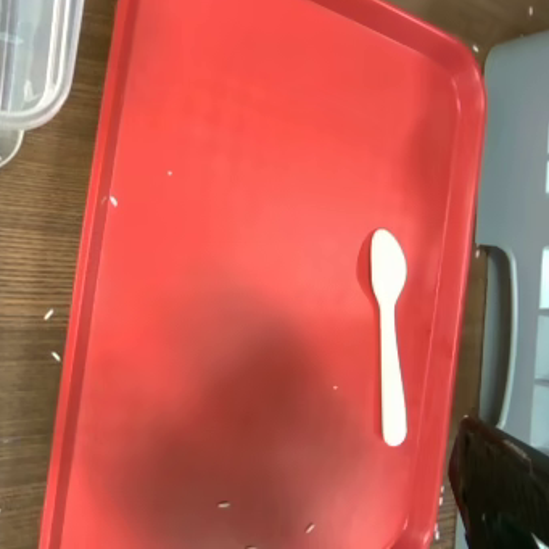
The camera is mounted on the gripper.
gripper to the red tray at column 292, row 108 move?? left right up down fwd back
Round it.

6 cm to the right; 1 cm up; 28 cm forward

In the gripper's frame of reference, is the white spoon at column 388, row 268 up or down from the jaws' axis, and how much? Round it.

10 cm down

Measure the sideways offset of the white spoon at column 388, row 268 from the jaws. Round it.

13 cm to the right

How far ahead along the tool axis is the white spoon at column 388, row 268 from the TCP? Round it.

26 cm

